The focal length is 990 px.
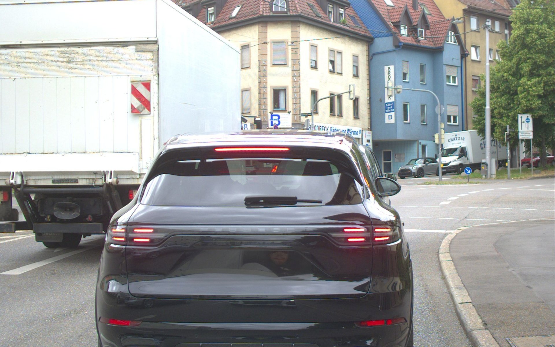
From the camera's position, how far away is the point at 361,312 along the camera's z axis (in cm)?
551

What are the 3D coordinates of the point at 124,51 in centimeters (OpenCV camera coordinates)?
(-195, -152, 1276)

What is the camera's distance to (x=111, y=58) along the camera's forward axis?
1276 centimetres

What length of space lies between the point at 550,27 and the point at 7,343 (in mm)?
60097

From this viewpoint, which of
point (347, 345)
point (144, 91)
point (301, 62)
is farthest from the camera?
point (301, 62)

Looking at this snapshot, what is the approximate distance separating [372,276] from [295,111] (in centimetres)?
6357

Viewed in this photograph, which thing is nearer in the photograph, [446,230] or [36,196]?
[36,196]

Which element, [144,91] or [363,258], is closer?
[363,258]

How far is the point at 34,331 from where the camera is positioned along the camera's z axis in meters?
8.35

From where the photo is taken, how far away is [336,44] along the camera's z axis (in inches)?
2872

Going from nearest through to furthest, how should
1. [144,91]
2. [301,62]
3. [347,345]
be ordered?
[347,345] → [144,91] → [301,62]

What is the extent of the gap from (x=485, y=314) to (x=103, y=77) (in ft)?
20.5

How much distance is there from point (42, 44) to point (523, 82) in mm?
54690

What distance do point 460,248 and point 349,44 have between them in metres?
61.3

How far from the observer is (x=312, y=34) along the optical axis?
6989cm

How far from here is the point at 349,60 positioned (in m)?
74.7

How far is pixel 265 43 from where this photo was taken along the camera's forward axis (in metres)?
69.4

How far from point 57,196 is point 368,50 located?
65604 mm

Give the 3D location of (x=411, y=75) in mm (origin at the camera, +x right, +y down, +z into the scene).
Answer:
(10773, -7437, 78358)

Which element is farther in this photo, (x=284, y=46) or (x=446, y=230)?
(x=284, y=46)

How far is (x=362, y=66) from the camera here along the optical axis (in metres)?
76.4

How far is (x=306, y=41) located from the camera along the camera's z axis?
69119 millimetres

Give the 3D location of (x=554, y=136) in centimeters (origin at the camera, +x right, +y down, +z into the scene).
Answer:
(1843, -219, 6551)
